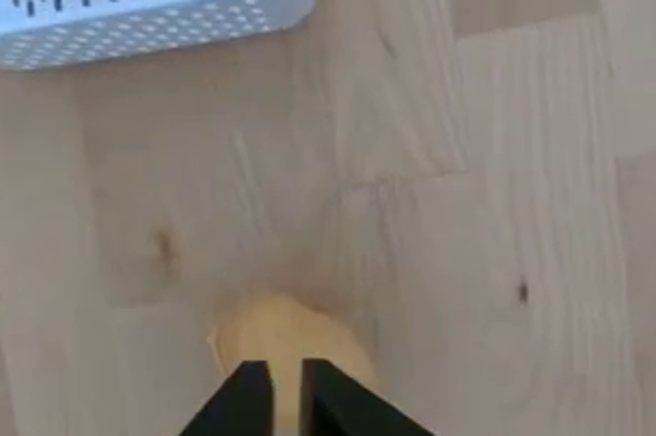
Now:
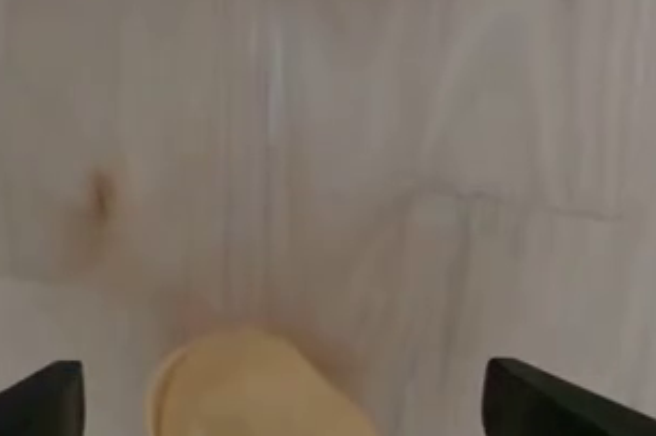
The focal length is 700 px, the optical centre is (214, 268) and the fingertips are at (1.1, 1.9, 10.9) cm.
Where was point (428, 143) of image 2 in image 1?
[339, 160]
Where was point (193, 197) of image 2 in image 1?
[215, 231]
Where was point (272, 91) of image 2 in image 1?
[243, 161]
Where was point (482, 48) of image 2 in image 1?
[353, 100]
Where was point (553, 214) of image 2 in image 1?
[428, 178]
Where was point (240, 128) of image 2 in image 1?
[231, 186]
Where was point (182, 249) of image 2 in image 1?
[216, 262]
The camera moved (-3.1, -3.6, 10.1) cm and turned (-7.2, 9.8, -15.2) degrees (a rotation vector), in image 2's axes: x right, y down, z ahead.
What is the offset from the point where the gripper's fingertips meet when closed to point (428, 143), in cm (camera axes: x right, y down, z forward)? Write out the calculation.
Match in image 1: (339, 160)
Lens distortion: small
Without the rotation = (339, 160) rotated by (7.2, -9.8, 15.2) degrees = (256, 93)
Disparity in x = 256 − 428 = -172 px
Pixels from centre = 256 − 214 = 42 px
Depth = (focal length × move right − pixels from centre × move ahead) / disparity = (700 × (-3.1) − 42 × 10.1) / (-172) = (-2170 − 424.2) / (-172) = -2594.2 / (-172) = 15.1 cm
Right of the camera = (x − centre x) × depth / focal length = (428 − 214) × 15.1 / 700 = 4.6 cm
Down from the camera = (y − centre y) × depth / focal length = (143 − 268) × 15.1 / 700 = -2.7 cm
Offset = (right, down, depth) − fingertips = (4.6, -2.7, 15.1) − (1.1, 1.9, 10.9) = (3.5, -4.6, 4.2) cm
Would closing now pinch that exact spot? no
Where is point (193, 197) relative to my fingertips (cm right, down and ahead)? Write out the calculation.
Match in image 1: (215, 231)
Lens distortion: small
Without the rotation = (215, 231) rotated by (7.2, -9.8, 15.2) degrees = (116, 127)
Disparity in x = 116 − 193 = -77 px
Pixels from centre = 116 − 214 = -98 px
Depth = (focal length × move right − pixels from centre × move ahead) / disparity = (700 × (-3.1) − (-98) × 10.1) / (-77) = (-2170 − (-989.8)) / (-77) = -1180.2 / (-77) = 15.3 cm
Right of the camera = (x − centre x) × depth / focal length = (193 − 214) × 15.3 / 700 = -0.5 cm
Down from the camera = (y − centre y) × depth / focal length = (197 − 268) × 15.3 / 700 = -1.6 cm
Offset = (right, down, depth) − fingertips = (-0.5, -1.6, 15.3) − (1.1, 1.9, 10.9) = (-1.6, -3.5, 4.4) cm
Would closing now pinch that exact spot? no
